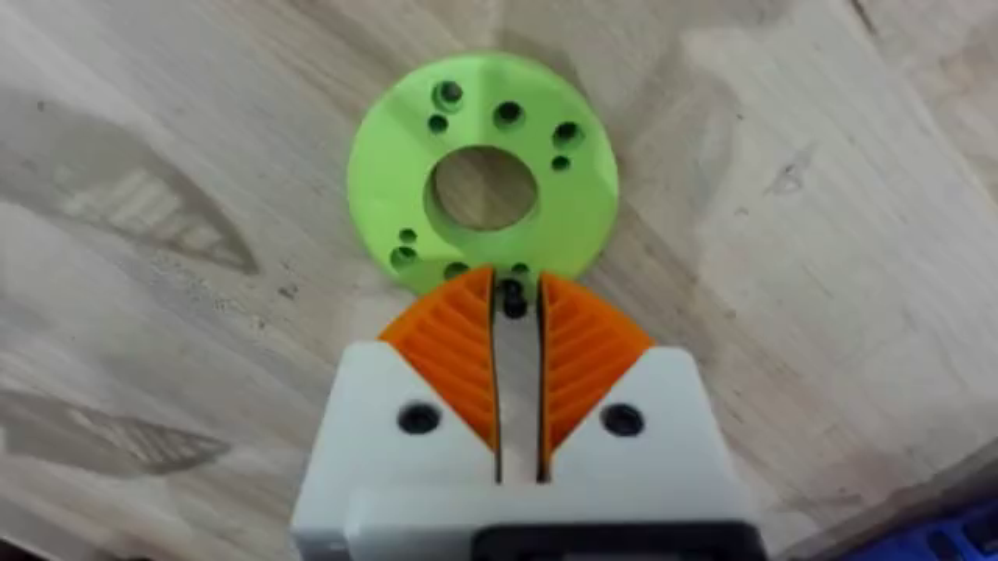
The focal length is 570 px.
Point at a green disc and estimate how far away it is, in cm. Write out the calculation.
Position in the image: (484, 98)
Edges: (348, 173), (616, 173)
Apparent size = 616 − 348 = 268 px
True size ≈ 8.7 cm
Depth = focal length × true size / apparent size = 570 × 8.7 / 268 = 18.5 cm
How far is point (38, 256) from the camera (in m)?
0.220
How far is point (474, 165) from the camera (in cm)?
19.7
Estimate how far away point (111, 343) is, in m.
0.239
